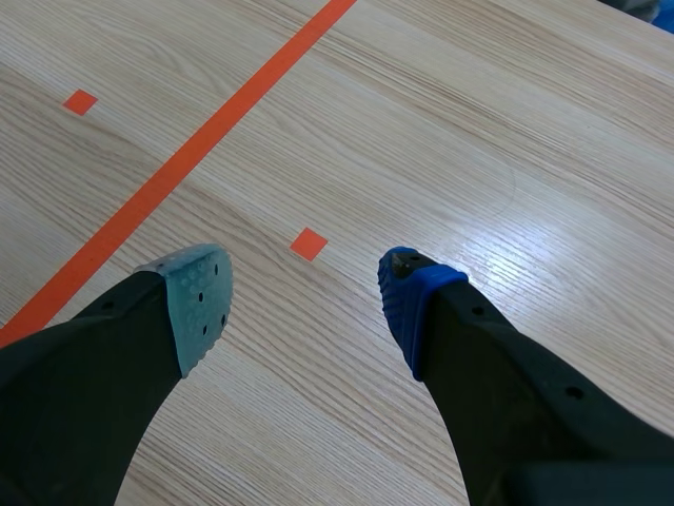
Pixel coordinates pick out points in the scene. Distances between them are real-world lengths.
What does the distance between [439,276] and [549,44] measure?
1.290 ft

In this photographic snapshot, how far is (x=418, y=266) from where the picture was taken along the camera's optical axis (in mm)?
120

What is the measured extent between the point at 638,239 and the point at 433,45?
0.24 m

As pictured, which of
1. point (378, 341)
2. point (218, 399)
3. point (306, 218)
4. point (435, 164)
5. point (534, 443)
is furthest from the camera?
point (435, 164)

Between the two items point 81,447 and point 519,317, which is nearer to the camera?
point 81,447

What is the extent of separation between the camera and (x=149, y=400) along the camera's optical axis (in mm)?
103

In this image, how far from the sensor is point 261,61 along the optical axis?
13.97 inches

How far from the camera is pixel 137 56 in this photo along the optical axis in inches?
13.56

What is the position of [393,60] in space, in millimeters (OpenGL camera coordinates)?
(45, 172, -369)

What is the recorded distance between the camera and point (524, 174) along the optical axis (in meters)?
0.34

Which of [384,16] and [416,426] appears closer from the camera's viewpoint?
[416,426]

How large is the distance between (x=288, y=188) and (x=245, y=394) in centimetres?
14.8

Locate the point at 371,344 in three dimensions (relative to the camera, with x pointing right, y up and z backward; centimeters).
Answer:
(1.8, -6.1, -27.2)

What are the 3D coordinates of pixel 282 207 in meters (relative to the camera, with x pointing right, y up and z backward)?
(-0.045, 0.032, -0.304)

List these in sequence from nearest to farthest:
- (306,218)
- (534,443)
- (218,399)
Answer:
(534,443)
(218,399)
(306,218)

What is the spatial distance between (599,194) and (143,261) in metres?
0.35

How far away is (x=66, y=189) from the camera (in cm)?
29.2

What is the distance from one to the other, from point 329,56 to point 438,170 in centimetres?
14.4

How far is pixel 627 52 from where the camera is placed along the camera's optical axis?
40.3 cm

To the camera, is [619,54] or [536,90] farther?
[619,54]

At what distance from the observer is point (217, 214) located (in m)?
0.30

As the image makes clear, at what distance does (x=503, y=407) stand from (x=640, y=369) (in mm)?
271

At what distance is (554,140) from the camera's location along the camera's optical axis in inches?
13.84
